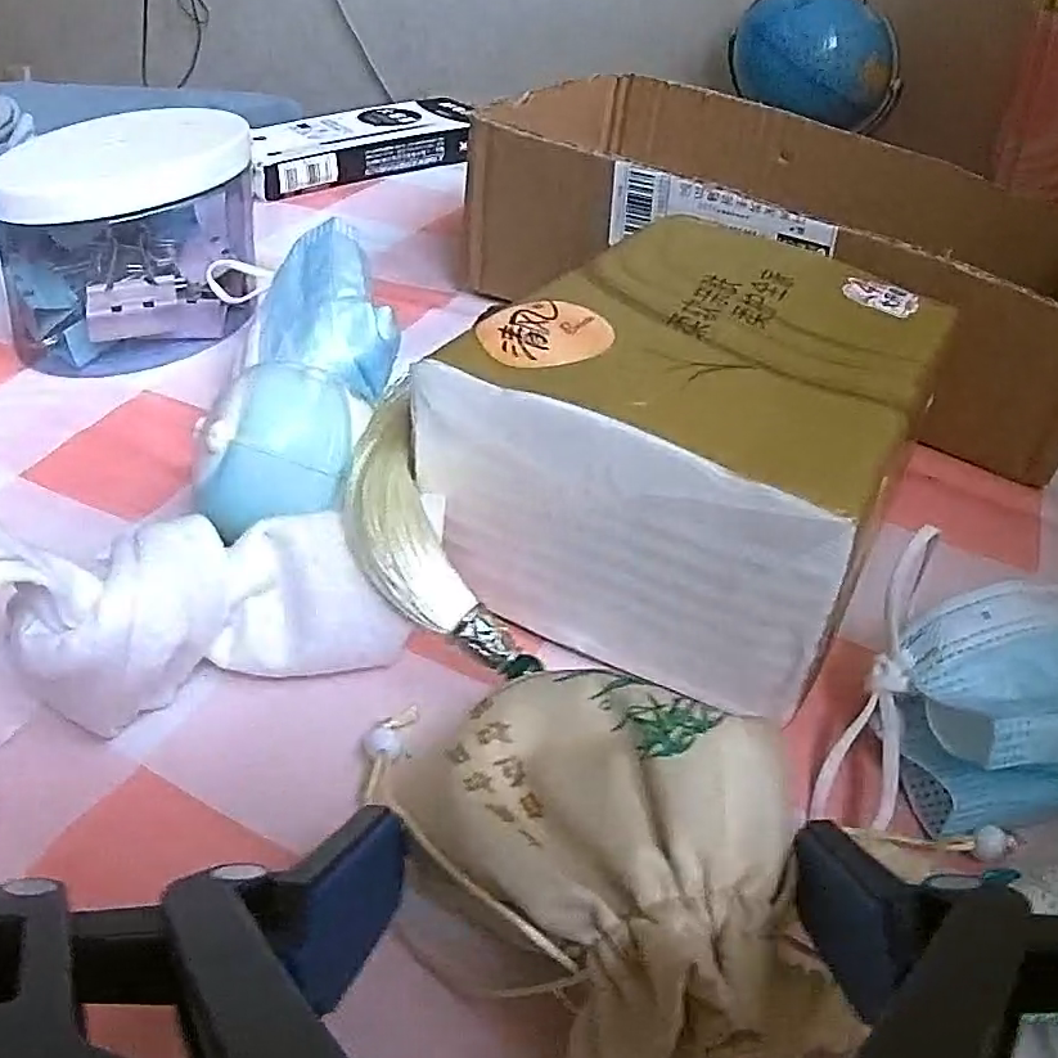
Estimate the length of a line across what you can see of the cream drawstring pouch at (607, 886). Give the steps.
Real span ≈ 4.9 cm
Opposite edges: (477, 924), (790, 834)
Span in the image = √((790 - 477)² + (924 - 834)²) = 326 px
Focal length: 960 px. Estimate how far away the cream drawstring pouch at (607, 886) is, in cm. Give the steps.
Depth = focal length × real span / span in the image = 960 × 4.9 / 326 = 14.4 cm
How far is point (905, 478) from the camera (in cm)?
28.7
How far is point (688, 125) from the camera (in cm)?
39.3
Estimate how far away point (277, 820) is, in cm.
17.2
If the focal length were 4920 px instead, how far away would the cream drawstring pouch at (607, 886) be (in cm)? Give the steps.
Depth = focal length × real span / span in the image = 4920 × 4.9 / 326 = 74.0 cm
